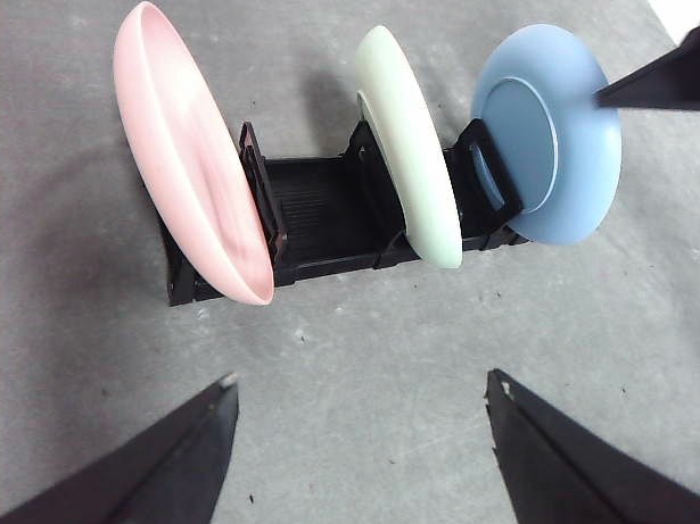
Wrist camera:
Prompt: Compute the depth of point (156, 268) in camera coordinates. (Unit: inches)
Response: Roughly 16.0 inches from the viewpoint.

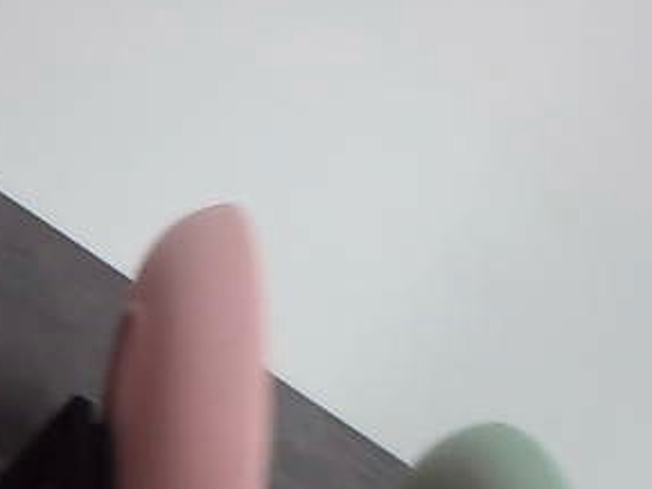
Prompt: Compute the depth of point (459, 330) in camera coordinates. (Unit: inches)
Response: Roughly 34.4 inches from the viewpoint.

